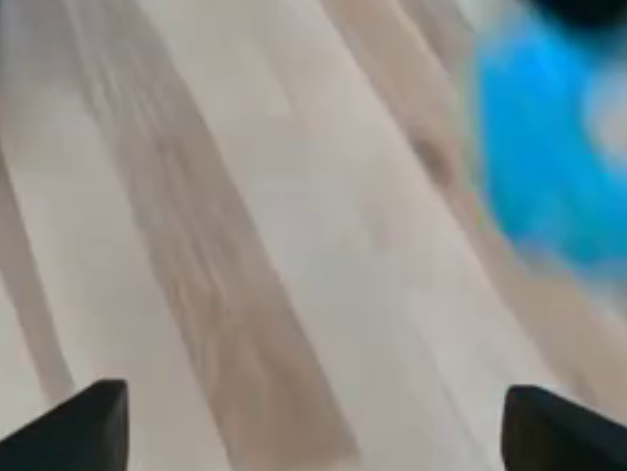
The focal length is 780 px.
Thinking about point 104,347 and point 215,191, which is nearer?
point 104,347

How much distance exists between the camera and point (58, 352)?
281 mm

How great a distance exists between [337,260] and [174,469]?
4.44 inches

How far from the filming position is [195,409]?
27.8cm

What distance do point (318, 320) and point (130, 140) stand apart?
11.9 centimetres

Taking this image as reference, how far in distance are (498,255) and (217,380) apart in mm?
138

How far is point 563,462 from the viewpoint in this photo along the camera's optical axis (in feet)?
0.297

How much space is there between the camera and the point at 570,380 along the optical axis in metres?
0.317

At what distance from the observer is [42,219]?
31.3 centimetres

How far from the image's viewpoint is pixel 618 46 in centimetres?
18.4

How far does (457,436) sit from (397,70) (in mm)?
195

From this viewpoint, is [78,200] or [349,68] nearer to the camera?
[78,200]

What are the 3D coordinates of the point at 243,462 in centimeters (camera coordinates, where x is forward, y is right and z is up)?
(27.0, -2.5, -8.0)

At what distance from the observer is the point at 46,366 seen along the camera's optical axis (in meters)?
0.277

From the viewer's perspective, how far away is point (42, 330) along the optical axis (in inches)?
11.21

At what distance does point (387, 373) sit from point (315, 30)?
19.7cm

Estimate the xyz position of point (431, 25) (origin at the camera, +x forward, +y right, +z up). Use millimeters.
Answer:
(433, 62, 112)

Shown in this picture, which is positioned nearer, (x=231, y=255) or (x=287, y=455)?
(x=287, y=455)

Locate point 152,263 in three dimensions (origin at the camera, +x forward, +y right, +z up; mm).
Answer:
(311, -65, -11)

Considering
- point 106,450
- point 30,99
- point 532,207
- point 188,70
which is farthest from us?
point 188,70

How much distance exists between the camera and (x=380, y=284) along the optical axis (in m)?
0.327

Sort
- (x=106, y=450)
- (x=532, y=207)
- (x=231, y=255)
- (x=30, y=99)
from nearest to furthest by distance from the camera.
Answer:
(x=106, y=450), (x=532, y=207), (x=231, y=255), (x=30, y=99)

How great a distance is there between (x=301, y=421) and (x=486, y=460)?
0.070 meters
